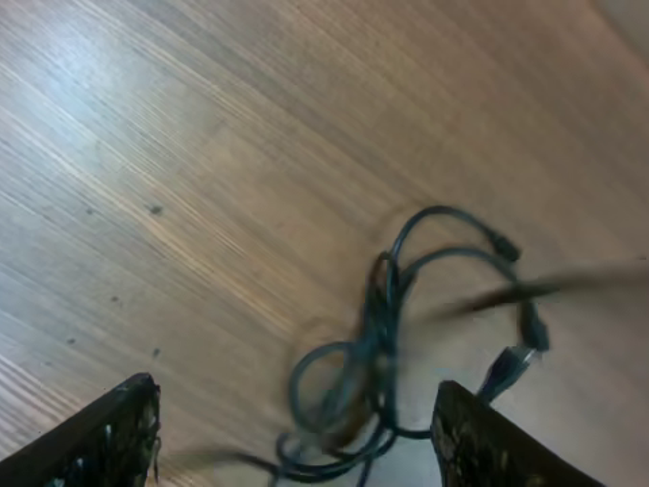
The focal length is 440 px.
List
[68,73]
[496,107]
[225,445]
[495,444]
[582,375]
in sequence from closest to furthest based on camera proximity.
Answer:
[495,444] < [68,73] < [225,445] < [496,107] < [582,375]

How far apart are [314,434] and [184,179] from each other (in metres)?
0.221

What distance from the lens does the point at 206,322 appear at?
319 mm

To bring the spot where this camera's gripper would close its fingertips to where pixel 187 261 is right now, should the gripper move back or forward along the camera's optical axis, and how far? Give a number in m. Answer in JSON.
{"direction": "forward", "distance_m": 0.219}

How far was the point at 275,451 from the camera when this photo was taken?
1.107ft

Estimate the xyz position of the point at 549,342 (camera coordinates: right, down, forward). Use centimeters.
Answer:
(19.9, 8.8, 39.8)

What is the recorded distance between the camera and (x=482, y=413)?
0.077 metres

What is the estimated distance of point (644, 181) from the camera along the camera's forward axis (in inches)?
16.40

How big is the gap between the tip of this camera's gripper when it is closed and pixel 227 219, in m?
0.240

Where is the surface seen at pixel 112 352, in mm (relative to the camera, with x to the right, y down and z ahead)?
(-151, 78, 303)

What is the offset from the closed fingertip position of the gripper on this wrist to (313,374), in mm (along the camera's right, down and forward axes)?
(-3, 68, 247)

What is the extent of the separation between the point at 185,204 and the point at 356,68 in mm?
167

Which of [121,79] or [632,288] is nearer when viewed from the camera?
[121,79]

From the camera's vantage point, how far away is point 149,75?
30.2cm

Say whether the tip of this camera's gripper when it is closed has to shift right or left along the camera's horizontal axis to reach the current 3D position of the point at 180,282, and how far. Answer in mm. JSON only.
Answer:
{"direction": "left", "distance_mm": 99}

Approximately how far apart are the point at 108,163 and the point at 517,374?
1.223 feet

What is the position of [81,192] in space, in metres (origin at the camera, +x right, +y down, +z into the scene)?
(-0.168, -0.035, 0.293)

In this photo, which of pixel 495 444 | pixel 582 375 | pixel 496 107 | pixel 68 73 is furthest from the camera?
pixel 582 375

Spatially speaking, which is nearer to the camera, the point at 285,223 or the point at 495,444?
the point at 495,444

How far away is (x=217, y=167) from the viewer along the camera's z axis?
12.47 inches

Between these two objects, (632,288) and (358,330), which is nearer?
(358,330)

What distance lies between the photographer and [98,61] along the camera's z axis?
0.960ft

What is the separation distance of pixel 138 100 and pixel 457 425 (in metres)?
0.299

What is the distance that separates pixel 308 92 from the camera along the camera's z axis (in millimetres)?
332

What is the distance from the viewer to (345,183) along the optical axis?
343mm

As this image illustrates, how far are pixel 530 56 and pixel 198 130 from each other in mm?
285

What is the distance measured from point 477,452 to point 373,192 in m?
0.283
